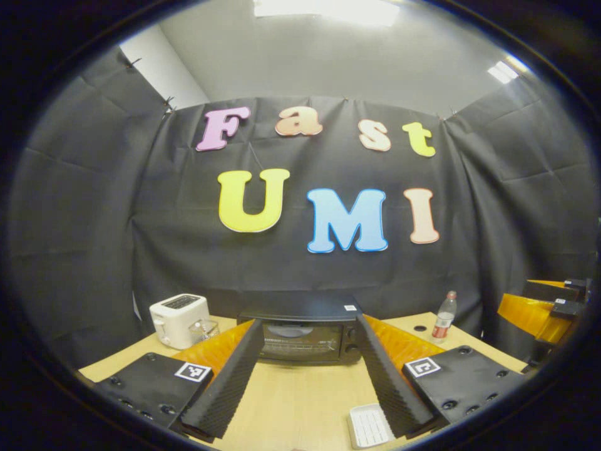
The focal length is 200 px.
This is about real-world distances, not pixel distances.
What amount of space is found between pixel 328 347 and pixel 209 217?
0.784 metres

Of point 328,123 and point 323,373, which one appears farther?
point 328,123

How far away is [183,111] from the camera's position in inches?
38.97

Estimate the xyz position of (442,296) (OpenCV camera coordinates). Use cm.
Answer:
(75.7, 42.6, 80.8)

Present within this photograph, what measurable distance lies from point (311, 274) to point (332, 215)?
0.307m

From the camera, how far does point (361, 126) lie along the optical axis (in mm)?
978

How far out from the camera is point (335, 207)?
2.925 feet

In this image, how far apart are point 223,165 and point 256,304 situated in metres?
0.765

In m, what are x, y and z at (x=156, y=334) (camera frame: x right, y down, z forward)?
(-0.580, 0.487, 0.526)

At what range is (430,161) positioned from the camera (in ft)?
3.130

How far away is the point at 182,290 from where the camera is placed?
0.820 meters

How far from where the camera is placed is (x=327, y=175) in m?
0.926

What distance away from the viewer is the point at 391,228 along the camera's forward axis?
88.5cm

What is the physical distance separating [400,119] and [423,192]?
0.587 meters

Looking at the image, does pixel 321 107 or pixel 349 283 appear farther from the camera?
pixel 321 107

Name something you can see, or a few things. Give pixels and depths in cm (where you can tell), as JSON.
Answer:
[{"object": "electric oven", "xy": [303, 336], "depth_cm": 46.8}, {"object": "tabletop", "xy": [289, 407]}, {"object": "white toaster", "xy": [179, 319], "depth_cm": 48.3}, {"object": "bottle", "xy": [444, 316], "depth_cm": 48.2}, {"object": "white ridged tray", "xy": [370, 425]}, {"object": "small clear container", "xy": [202, 329]}]

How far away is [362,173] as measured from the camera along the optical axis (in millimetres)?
929
